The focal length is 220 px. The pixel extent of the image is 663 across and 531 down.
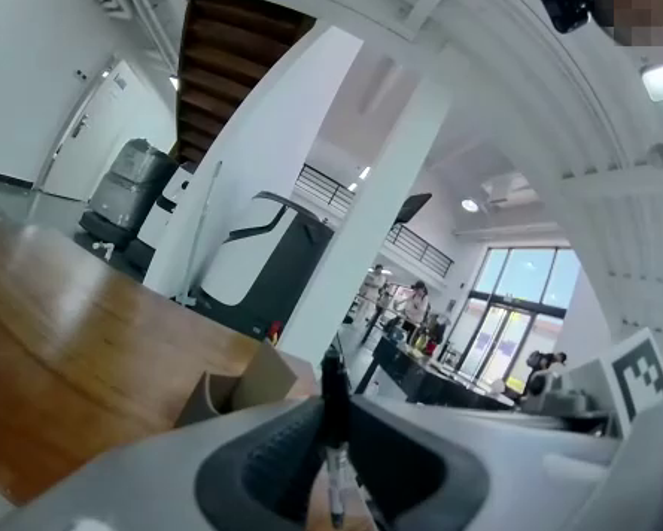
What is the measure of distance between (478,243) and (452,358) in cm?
348.5

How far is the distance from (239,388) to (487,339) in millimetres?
6138

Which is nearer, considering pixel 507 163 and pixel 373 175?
pixel 373 175

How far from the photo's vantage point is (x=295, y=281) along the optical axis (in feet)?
4.657

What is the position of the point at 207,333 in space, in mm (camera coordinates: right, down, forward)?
(-317, 170, 514)

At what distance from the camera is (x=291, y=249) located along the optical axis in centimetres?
143.0

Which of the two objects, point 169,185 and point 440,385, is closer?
point 440,385

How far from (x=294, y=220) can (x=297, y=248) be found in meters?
0.190

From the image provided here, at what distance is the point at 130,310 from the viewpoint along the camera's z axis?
39.0 cm

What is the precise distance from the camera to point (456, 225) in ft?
20.531

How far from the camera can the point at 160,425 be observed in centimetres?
19.9

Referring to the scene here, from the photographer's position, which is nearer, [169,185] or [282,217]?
[282,217]

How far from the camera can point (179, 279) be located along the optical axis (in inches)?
50.36

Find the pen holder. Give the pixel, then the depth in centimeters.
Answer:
(233, 388), 25.2 centimeters

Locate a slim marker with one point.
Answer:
(332, 451)

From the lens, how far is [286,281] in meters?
1.410

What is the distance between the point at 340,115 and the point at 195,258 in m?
5.375

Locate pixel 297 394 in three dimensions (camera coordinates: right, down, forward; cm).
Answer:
(-7.7, 29.0, 45.4)

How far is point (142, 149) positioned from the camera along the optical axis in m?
1.689
